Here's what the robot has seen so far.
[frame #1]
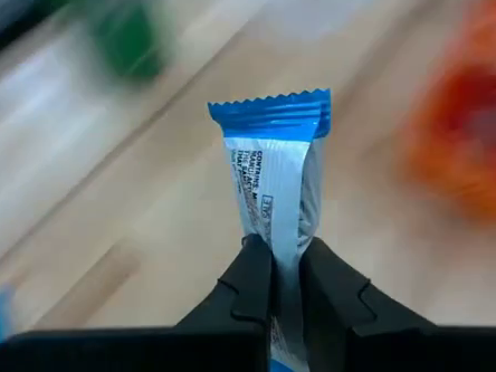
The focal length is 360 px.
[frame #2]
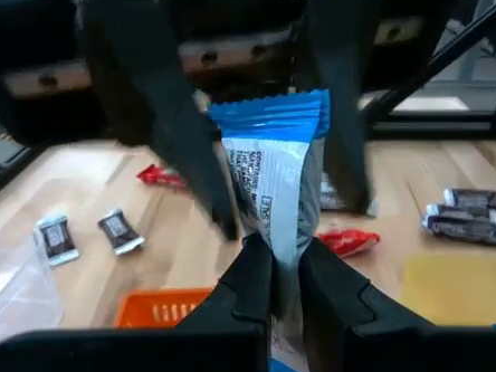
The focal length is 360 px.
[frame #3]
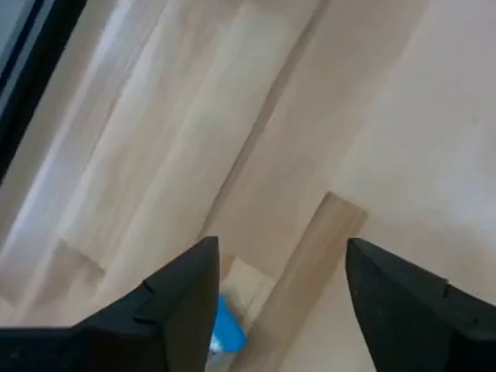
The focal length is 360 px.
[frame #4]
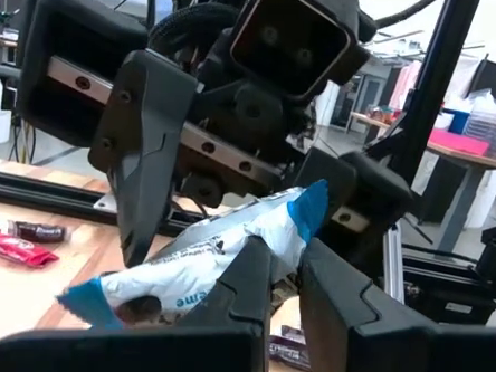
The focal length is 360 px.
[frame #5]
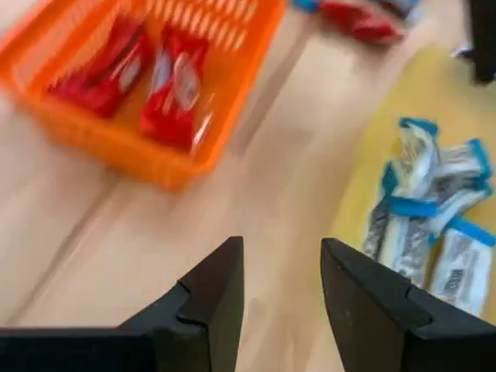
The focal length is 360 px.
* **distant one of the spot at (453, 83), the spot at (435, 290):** the spot at (453, 83)
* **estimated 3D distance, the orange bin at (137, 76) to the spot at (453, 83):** 223 millimetres
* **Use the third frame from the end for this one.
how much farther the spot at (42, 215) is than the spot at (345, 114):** 45 millimetres
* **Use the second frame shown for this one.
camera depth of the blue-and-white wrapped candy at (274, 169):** 92 millimetres
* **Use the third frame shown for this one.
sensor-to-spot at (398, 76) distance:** 172 millimetres
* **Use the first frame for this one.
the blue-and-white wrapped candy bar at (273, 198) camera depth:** 93 millimetres
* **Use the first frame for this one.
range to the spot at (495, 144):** 230 millimetres
